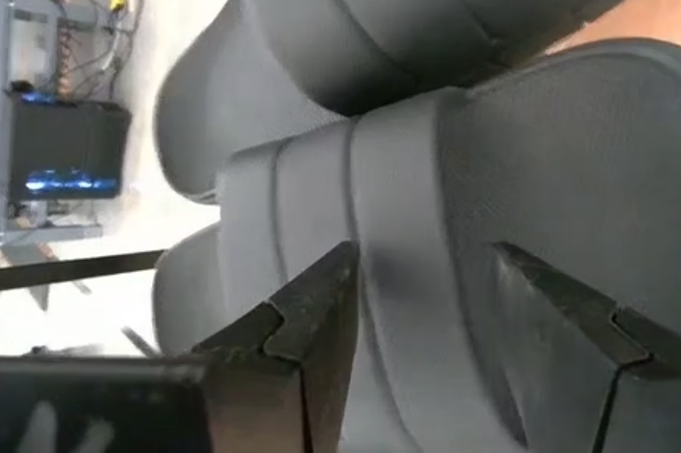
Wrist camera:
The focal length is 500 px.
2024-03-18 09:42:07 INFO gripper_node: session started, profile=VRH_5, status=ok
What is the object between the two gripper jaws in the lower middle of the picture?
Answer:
It is a grey slide sandal with a wide ridged strap.
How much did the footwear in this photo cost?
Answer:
I can't tell the price of the footwear from the photo.
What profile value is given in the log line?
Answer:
VRH_5
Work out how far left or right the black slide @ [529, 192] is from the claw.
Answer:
Right 24 millimetres
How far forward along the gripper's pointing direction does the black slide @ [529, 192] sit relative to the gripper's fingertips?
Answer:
8 millimetres
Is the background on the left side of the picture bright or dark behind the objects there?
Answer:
The floor area on the left is very bright and looks washed out.
